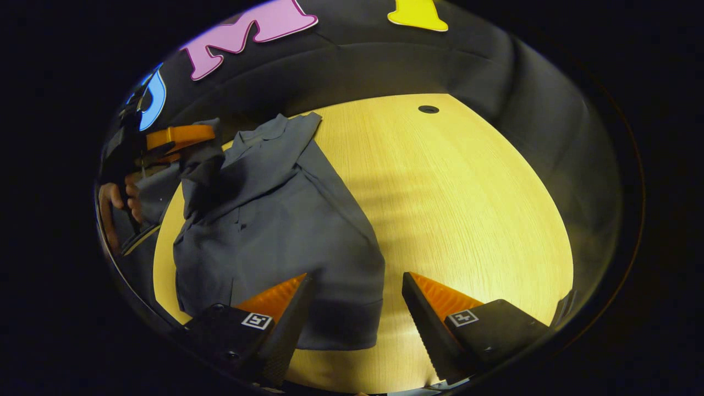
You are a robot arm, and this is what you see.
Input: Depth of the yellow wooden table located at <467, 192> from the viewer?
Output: About 21.3 centimeters
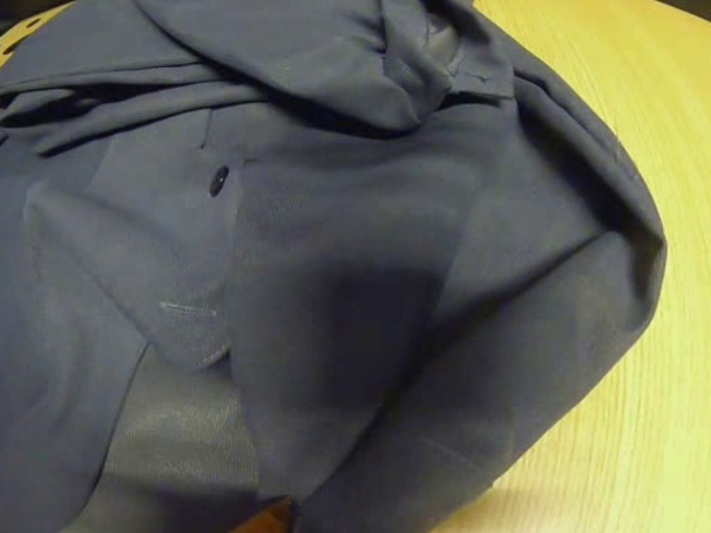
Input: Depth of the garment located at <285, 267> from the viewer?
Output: About 15.9 centimeters
